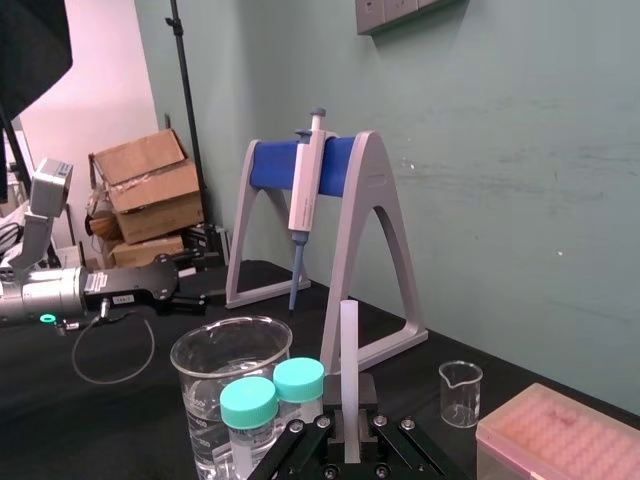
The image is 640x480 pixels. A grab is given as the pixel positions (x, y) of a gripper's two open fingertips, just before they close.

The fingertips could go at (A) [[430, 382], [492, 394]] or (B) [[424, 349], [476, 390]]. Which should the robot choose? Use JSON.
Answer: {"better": "A", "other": "finger_hits_object"}

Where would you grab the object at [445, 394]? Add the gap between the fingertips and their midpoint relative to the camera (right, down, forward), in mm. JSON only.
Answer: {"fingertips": [[427, 394], [493, 403]], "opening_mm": 60, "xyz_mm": [129, 145, 373]}

